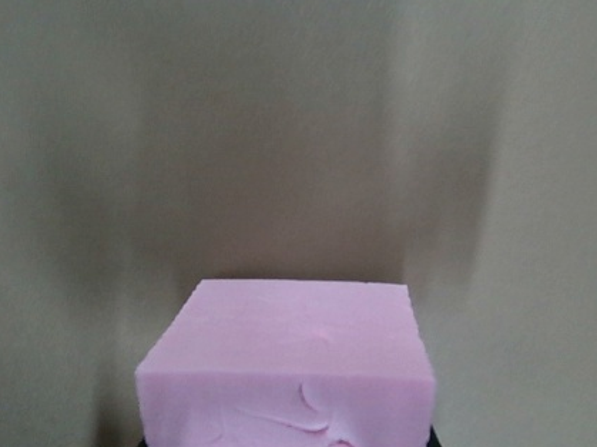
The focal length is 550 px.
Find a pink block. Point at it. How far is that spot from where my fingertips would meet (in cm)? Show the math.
Where the fingertips would meet: pixel (297, 442), depth ≈ 16.4 cm
Pink block: pixel (288, 390), depth ≈ 11.2 cm
Ahead = object depth − fingertip depth = 11.2 − 16.4 = -5.2 cm
Right of the fingertips ≈ 0.1 cm
Down from the fingertips ≈ -3.0 cm
Total distance = √(ahead² + right² + down²) = √((-5.2)² + 0.1² + (-3.0)²) = 6.0 cm
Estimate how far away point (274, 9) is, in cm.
15.2
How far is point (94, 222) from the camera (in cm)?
16.6
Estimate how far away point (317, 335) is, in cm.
12.9
